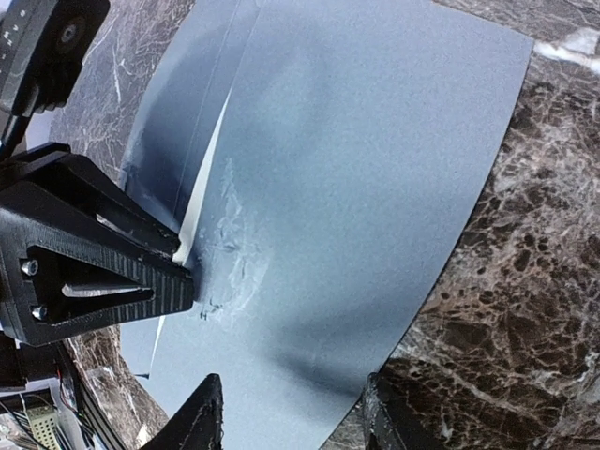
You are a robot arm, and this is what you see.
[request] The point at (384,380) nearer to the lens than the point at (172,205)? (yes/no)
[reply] Yes
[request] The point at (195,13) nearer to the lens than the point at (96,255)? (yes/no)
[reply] No
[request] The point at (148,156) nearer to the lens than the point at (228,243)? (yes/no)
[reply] No
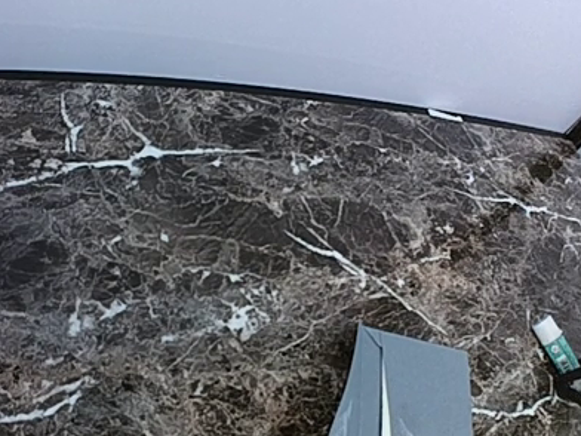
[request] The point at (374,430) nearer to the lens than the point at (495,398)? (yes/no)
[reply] Yes
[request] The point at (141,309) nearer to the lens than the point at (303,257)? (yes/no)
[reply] Yes
